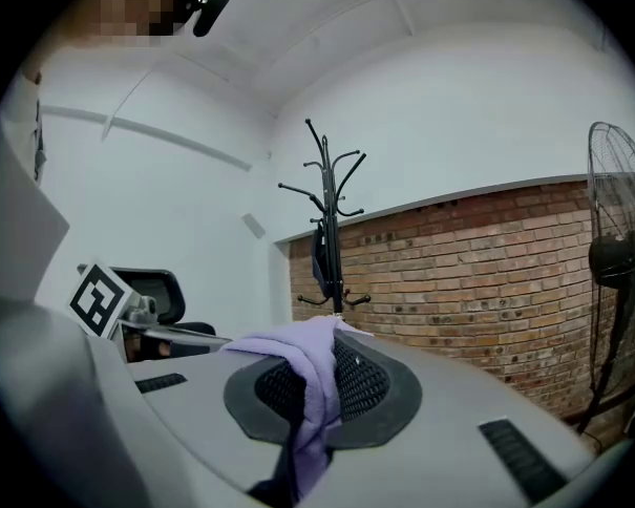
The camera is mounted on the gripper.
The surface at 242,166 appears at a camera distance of 126.3 centimeters.
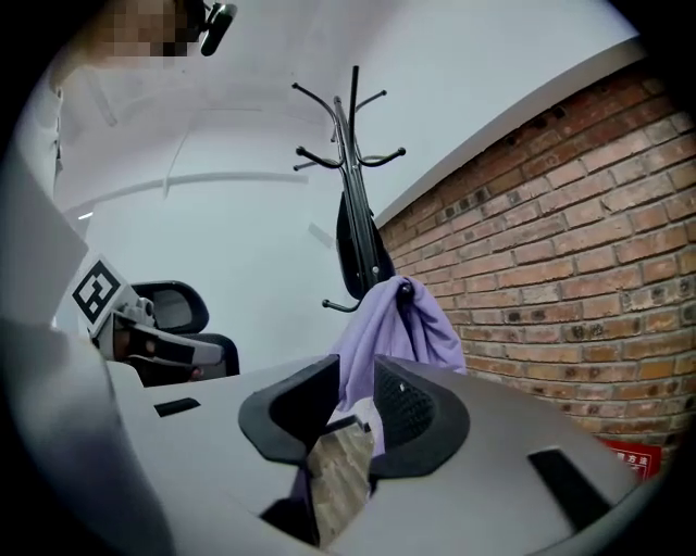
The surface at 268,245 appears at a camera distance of 110.1 centimeters.
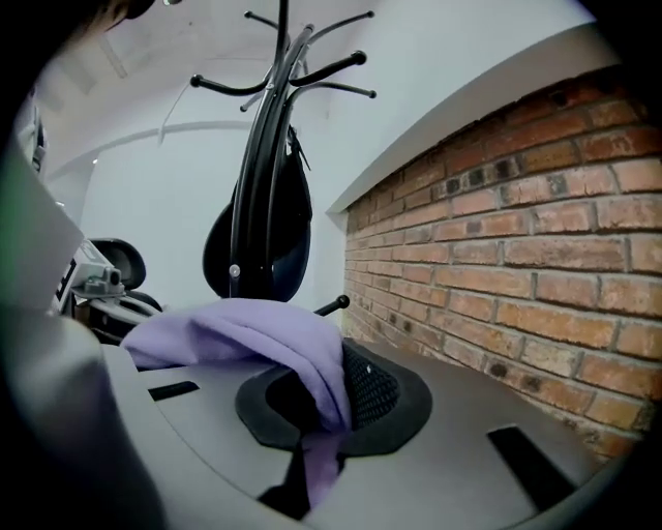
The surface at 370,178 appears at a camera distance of 53.1 centimeters.
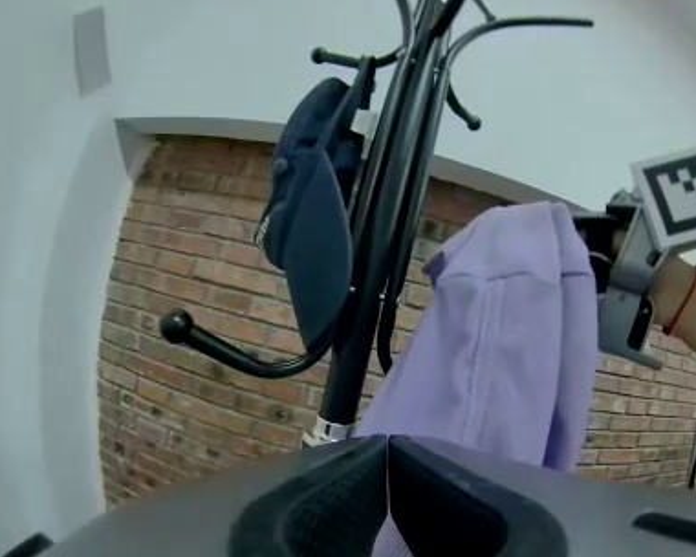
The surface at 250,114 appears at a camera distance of 56.0 centimeters.
